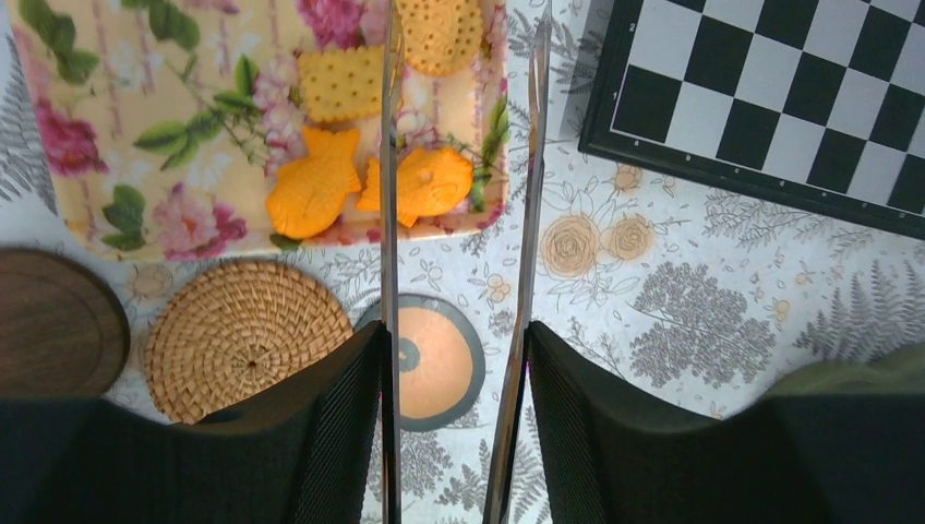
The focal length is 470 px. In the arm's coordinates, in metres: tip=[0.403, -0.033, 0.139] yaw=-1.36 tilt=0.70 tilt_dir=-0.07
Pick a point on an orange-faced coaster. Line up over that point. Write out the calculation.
Orange-faced coaster: at (441, 365)
Going straight down, the gripper lands at: (410, 256)
Offset right in the image ≈ 0.017 m
Offset up in the image ≈ -0.068 m
Image right, in the arm's axes = (cos(yaw), sin(yaw)) = (cos(-1.36), sin(-1.36)) = (0.209, -0.978)
Image up, in the arm's axes = (-sin(yaw), cos(yaw)) = (0.978, 0.209)
Move = offset right × image right + offset up × image up = 0.017 × (0.209, -0.978) + (-0.068) × (0.978, 0.209) = (-0.063, -0.031) m
Target = tip + move = (0.403, -0.033) + (-0.063, -0.031) = (0.340, -0.064) m
Distance to move = √((-0.063)² + (-0.031)²) = 0.070 m
Lined up before moving (within 0.02 m)? 0.070 ≥ 0.02, so no
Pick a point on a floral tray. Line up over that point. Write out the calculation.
Floral tray: at (161, 76)
Going straight down, the gripper lands at: (410, 256)
Offset right in the image ≈ -0.115 m
Offset up in the image ≈ 0.091 m
Image right, in the arm's axes = (cos(yaw), sin(yaw)) = (cos(-1.36), sin(-1.36)) = (0.209, -0.978)
Image up, in the arm's axes = (-sin(yaw), cos(yaw)) = (0.978, 0.209)
Move = offset right × image right + offset up × image up = -0.115 × (0.209, -0.978) + 0.091 × (0.978, 0.209) = (0.065, 0.131) m
Target = tip + move = (0.403, -0.033) + (0.065, 0.131) = (0.468, 0.098) m
Distance to move = √(0.065² + 0.131²) = 0.146 m
Lined up before moving (within 0.02 m)? 0.146 ≥ 0.02, so no
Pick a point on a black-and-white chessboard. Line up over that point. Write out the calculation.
Black-and-white chessboard: at (759, 95)
Going straight down, the gripper lands at: (410, 256)
Offset right in the image ≈ 0.203 m
Offset up in the image ≈ 0.092 m
Image right, in the arm's axes = (cos(yaw), sin(yaw)) = (cos(-1.36), sin(-1.36)) = (0.209, -0.978)
Image up, in the arm's axes = (-sin(yaw), cos(yaw)) = (0.978, 0.209)
Move = offset right × image right + offset up × image up = 0.203 × (0.209, -0.978) + 0.092 × (0.978, 0.209) = (0.132, -0.179) m
Target = tip + move = (0.403, -0.033) + (0.132, -0.179) = (0.535, -0.212) m
Distance to move = √(0.132² + (-0.179)²) = 0.222 m
Lined up before moving (within 0.02 m)? 0.222 ≥ 0.02, so no
